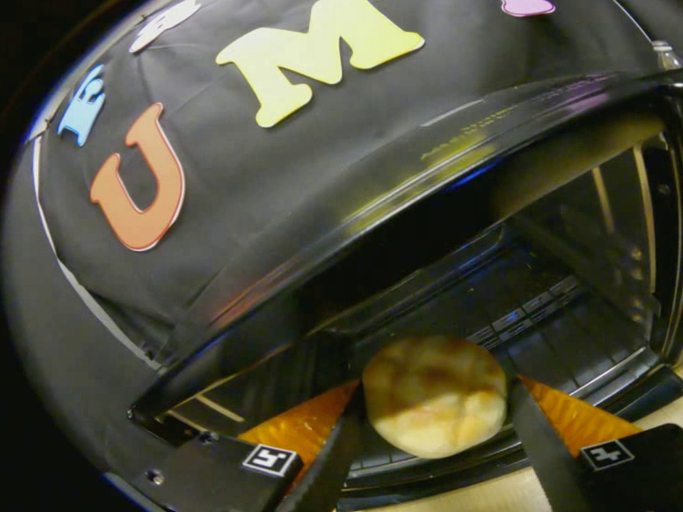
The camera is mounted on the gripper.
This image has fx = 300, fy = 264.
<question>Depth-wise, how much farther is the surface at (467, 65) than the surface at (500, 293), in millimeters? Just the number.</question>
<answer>178</answer>
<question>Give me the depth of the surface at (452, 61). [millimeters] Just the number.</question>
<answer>390</answer>
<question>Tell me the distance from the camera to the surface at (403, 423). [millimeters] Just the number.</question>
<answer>110</answer>
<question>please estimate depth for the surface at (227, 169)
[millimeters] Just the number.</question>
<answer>505</answer>
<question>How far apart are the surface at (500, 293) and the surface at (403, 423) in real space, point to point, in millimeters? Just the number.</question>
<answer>154</answer>
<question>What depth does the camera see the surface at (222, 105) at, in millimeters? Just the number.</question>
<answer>464</answer>
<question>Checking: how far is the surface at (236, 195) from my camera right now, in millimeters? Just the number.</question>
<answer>518</answer>
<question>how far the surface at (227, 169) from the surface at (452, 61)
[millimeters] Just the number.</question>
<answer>468</answer>
